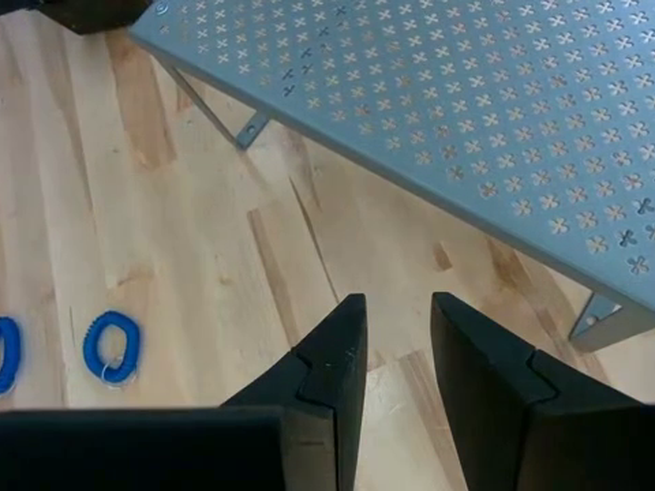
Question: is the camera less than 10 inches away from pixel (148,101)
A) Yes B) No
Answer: B

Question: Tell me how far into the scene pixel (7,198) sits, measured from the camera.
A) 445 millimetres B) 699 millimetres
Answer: A

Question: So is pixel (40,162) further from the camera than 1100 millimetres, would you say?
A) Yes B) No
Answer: B

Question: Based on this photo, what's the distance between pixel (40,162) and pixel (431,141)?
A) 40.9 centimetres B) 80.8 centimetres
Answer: A

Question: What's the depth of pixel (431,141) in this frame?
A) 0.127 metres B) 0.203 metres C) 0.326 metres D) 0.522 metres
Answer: B

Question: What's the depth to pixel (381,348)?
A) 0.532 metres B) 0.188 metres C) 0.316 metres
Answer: C

